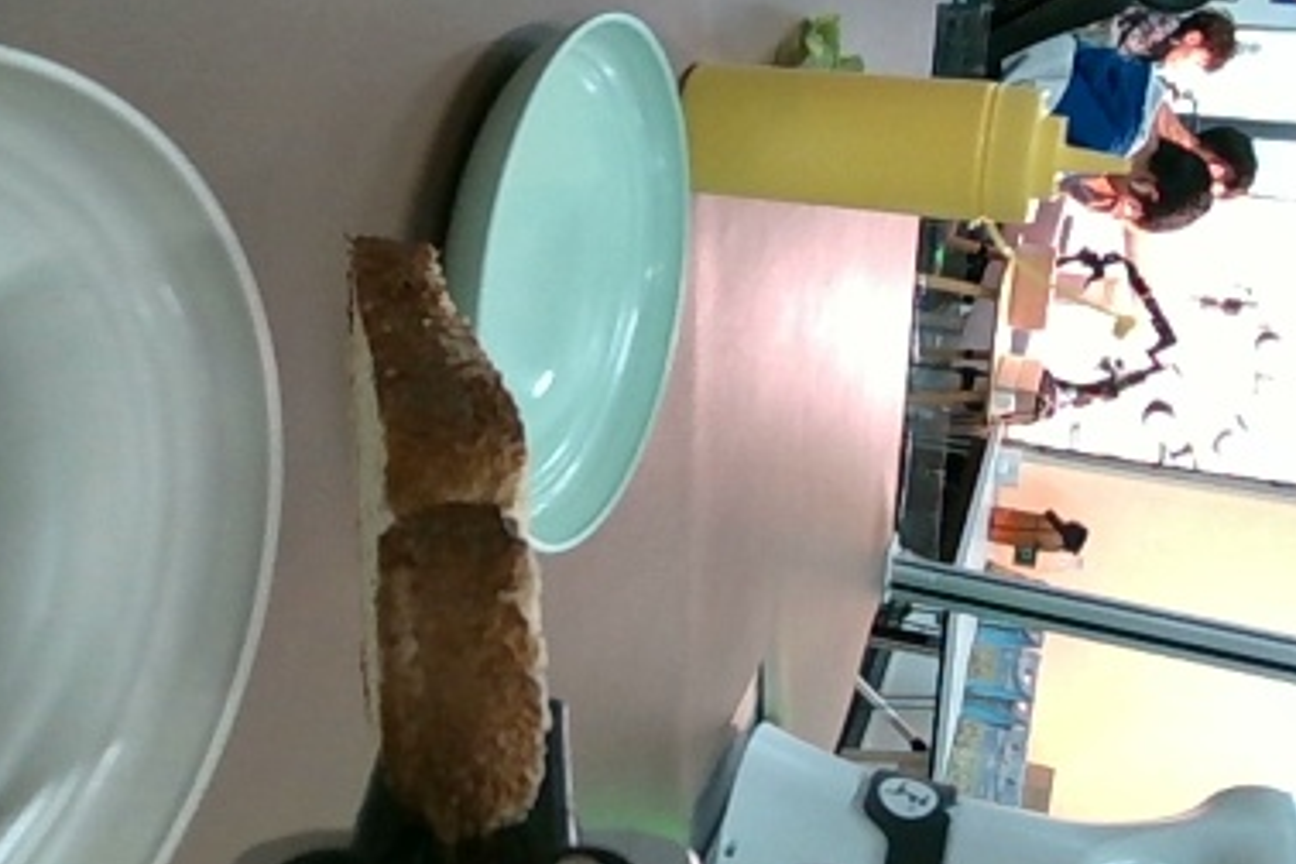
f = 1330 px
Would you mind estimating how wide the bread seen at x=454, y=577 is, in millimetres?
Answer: 18 millimetres.
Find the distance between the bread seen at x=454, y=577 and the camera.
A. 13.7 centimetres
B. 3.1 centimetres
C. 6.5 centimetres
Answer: A. 13.7 centimetres
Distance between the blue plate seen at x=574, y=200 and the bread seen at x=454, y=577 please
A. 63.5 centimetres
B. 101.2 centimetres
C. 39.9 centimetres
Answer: C. 39.9 centimetres
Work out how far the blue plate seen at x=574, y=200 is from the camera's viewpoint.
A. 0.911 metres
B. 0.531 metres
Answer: B. 0.531 metres
